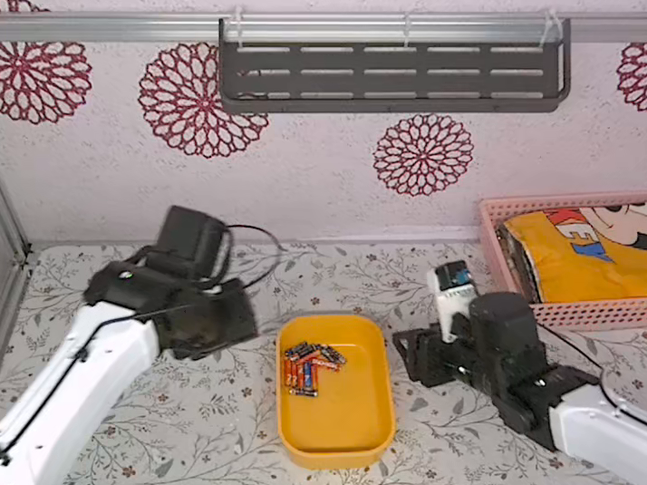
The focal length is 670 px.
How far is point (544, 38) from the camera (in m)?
0.950
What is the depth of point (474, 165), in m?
1.175
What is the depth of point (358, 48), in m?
0.956
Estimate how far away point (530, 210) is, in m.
1.219
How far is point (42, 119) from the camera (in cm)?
107.9
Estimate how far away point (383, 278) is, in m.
1.195
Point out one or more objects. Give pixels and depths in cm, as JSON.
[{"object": "yellow cartoon folded shirt", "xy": [601, 253], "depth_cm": 112.2}]
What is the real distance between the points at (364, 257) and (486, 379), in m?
0.527
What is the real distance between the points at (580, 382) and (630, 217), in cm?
65.0
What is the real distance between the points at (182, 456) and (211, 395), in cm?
10.9
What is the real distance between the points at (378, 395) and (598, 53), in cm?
61.3
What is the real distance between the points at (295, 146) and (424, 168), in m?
0.229
